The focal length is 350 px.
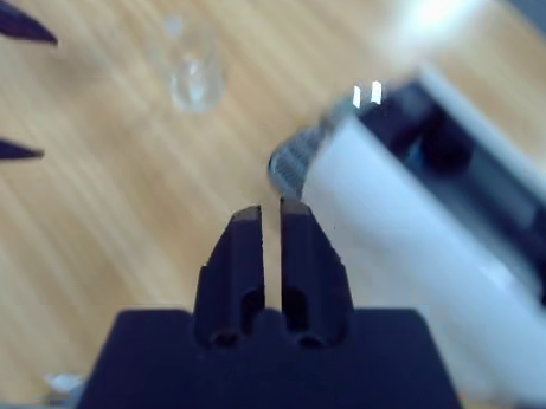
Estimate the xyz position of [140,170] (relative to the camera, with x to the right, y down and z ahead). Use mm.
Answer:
(-158, -40, 419)

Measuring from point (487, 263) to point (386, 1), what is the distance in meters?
0.44

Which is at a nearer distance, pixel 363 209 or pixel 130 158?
pixel 363 209

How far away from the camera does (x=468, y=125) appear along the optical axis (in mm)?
198

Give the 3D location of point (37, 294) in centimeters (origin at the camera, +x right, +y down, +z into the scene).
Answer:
(-26.2, 10.1, 38.1)

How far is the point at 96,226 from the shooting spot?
0.40 meters

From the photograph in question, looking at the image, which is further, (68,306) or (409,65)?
(409,65)

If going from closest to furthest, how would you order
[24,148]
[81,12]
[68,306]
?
[24,148]
[68,306]
[81,12]

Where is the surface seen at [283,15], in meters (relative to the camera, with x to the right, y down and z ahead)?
(0.014, -0.248, 0.479)

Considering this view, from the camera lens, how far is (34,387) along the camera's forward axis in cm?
35.6

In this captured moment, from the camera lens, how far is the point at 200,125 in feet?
1.43

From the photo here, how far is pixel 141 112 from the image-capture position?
43.9 centimetres

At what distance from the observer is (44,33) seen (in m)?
0.27

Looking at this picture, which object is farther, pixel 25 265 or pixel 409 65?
pixel 409 65

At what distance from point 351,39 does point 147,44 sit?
263mm

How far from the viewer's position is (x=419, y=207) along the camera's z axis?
188 mm

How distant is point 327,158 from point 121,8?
0.42 meters

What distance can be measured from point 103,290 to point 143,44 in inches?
12.34

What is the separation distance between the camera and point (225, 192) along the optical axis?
1.354 feet

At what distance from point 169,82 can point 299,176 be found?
209 millimetres

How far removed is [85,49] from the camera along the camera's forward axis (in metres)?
0.46

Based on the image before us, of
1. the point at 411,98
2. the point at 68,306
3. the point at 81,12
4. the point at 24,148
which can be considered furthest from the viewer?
the point at 81,12

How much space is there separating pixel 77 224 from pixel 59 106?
154mm
